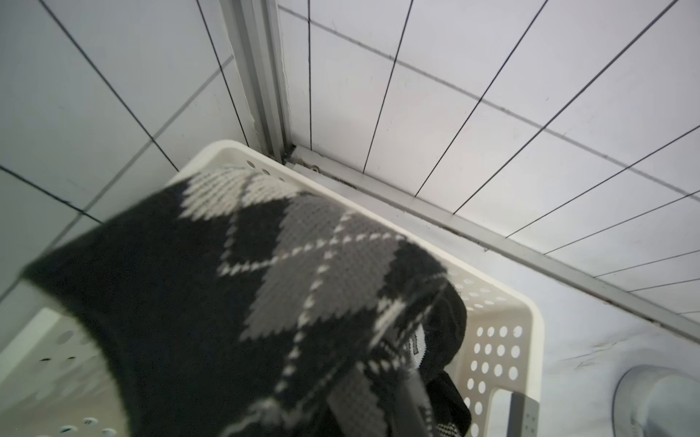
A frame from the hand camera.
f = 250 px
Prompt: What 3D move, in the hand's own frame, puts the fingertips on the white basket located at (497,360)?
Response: 11.1 centimetres to the right; 10.0 centimetres down; 6.9 centimetres forward

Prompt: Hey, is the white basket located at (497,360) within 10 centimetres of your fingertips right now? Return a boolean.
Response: False

